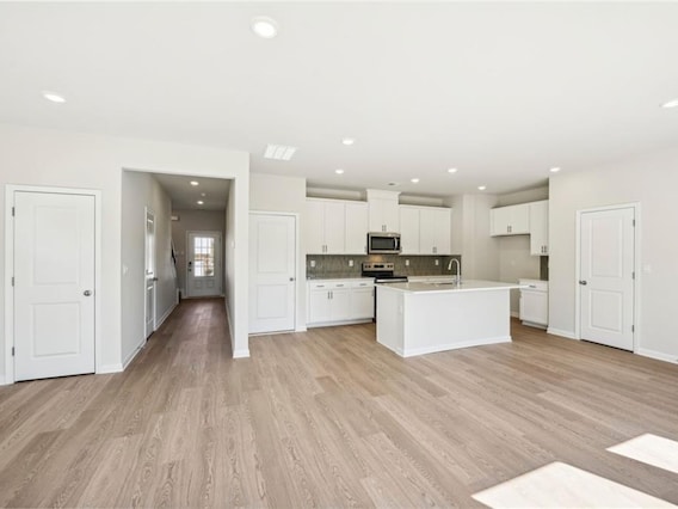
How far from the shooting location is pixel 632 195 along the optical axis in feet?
14.0

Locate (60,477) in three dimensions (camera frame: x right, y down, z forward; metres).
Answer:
(-1.68, 1.35, 1.92)

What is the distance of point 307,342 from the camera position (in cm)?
486

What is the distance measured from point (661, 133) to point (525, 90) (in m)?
2.19

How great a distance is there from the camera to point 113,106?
285 cm

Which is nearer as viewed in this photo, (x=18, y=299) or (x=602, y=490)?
(x=602, y=490)

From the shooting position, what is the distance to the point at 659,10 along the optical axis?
166cm

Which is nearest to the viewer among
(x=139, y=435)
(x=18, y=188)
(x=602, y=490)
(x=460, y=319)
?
(x=602, y=490)

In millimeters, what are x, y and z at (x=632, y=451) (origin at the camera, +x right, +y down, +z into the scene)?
(2025, 1354, 2119)

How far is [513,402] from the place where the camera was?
2.84 m

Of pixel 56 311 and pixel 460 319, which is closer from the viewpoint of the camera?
pixel 56 311

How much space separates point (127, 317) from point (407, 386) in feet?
11.1

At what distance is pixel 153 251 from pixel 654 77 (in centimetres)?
651

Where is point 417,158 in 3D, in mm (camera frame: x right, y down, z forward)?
(1112, -1353, 4384)

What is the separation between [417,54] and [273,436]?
2.87 m

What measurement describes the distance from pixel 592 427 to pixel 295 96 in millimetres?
3580

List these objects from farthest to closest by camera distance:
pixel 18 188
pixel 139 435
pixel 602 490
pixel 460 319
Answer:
pixel 460 319 > pixel 18 188 > pixel 139 435 > pixel 602 490

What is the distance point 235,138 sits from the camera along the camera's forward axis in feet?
11.9

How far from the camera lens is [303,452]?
2.15m

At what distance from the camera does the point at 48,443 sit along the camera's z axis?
2.26m

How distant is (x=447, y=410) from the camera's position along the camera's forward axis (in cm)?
270

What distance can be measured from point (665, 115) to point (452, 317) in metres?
3.07

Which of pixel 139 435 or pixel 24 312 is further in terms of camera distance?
pixel 24 312
